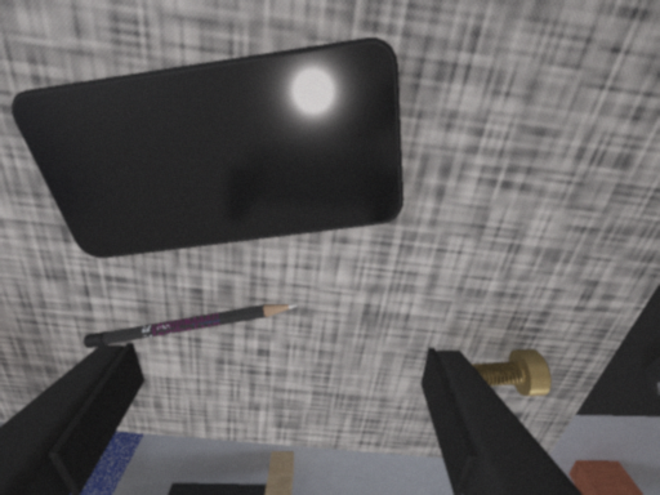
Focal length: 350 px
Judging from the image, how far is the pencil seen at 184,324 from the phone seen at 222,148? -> 90 mm.
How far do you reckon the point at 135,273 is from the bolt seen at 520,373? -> 195 mm.
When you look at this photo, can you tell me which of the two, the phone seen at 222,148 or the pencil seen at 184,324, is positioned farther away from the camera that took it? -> The pencil.
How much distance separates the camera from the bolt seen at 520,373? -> 174 mm.
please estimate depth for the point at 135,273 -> 166 mm.
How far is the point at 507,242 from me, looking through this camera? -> 159 mm.
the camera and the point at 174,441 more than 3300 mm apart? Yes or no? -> No.
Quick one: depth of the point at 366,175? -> 137 mm.
